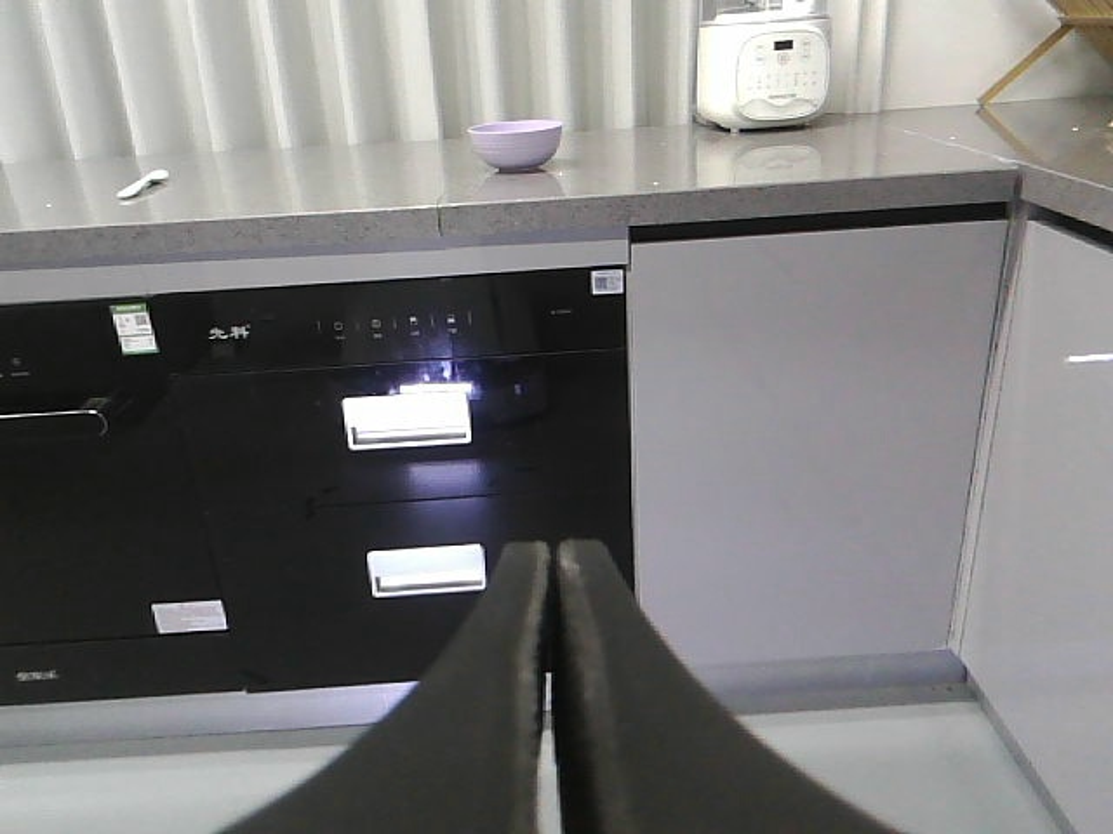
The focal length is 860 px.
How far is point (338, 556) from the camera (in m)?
1.224
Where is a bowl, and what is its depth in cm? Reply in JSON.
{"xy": [512, 146], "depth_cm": 116.1}
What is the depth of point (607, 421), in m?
1.151
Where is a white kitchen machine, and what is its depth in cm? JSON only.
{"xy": [762, 51], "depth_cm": 135.9}
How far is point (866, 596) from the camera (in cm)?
128.4
